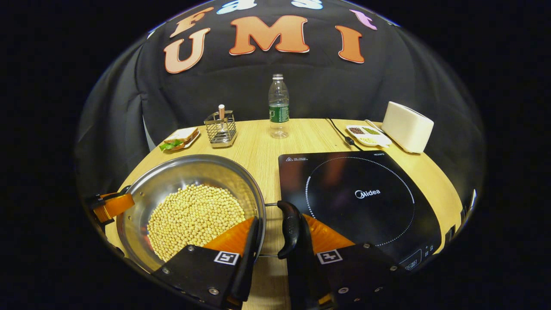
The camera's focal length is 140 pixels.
Estimate how far from the lens pixel 304,146 is. Measure in inches. Reply in plain English.
The depth at pixel 304,146 is 15.6 inches.
Looking at this photo, what's the depth of pixel 190,89, in inches? Reply in plain English.
Relative to the camera, pixel 190,89 sits at a depth of 19.7 inches.
Of pixel 240,189 and pixel 323,67, which has the smaller depth? Reply in plain English.
Comparing how far pixel 240,189 and pixel 323,67 are from the camera, the nearer is pixel 240,189.
If I'm looking through this camera, how far away is pixel 163,155, in inches? Reply in plain English.
From where the picture was taken, pixel 163,155 is about 15.5 inches away.
Need to know the nearer one: pixel 193,195 or pixel 357,69. Reply in plain English.
Of the two, pixel 193,195 and pixel 357,69, the one nearest the camera is pixel 193,195.
Estimate the true distance between pixel 323,67 and pixel 240,189. Measure in inches. Reply in plain English.
A straight line from pixel 323,67 to pixel 240,189 would be 26.2 inches long.
How far off is pixel 304,146 from pixel 190,89, in inches? Reply in plain English.
Pixel 190,89 and pixel 304,146 sit about 24.8 inches from each other.
